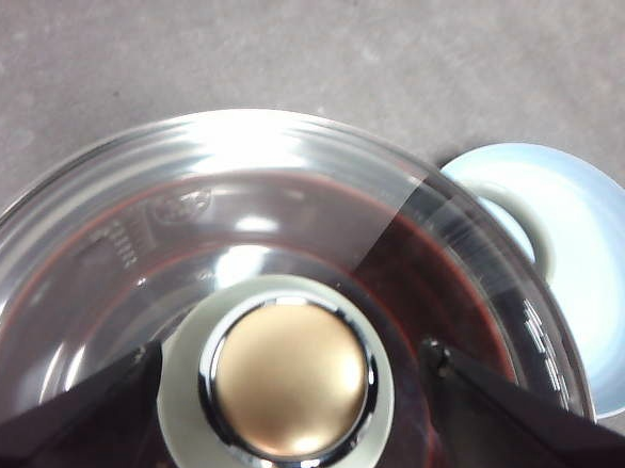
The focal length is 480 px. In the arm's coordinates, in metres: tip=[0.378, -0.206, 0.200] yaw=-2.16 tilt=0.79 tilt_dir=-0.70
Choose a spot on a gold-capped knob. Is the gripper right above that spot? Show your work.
Gold-capped knob: pixel (291, 362)
Spot straight below the gripper: (291, 354)
Gap right in the picture ≈ -0.001 m
Gap up in the picture ≈ -0.003 m
Picture right, in the arm's axes = (cos(yaw), sin(yaw)) = (cos(-2.16), sin(-2.16)) = (-0.556, -0.831)
Picture up, in the arm's axes = (-sin(yaw), cos(yaw)) = (0.831, -0.556)
Move = gap right * picture right + gap up * picture up = -0.001 * (-0.556, -0.831) + (-0.003) * (0.831, -0.556) = (-0.002, 0.002) m
New position = tip + move = (0.378, -0.206) + (-0.002, 0.002) = (0.376, -0.204) m
Distance to move = sqrt((-0.002)^2 + 0.002^2) = 0.003 m
Lined up (within 0.02 m)? 0.003 < 0.02, so yes
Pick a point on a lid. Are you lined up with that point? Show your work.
Lid: pixel (199, 231)
Spot straight below the gripper: (291, 354)
Gap right in the picture ≈ -0.036 m
Gap up in the picture ≈ 0.075 m
Picture right, in the arm's axes = (cos(yaw), sin(yaw)) = (cos(-2.16), sin(-2.16)) = (-0.556, -0.831)
Picture up, in the arm's axes = (-sin(yaw), cos(yaw)) = (0.831, -0.556)
Move = gap right * picture right + gap up * picture up = -0.036 * (-0.556, -0.831) + 0.075 * (0.831, -0.556) = (0.082, -0.012) m
New position = tip + move = (0.378, -0.206) + (0.082, -0.012) = (0.460, -0.218) m
Distance to move = sqrt(0.082^2 + (-0.012)^2) = 0.083 m
Lined up (within 0.02 m)? 0.083 >= 0.02, so no
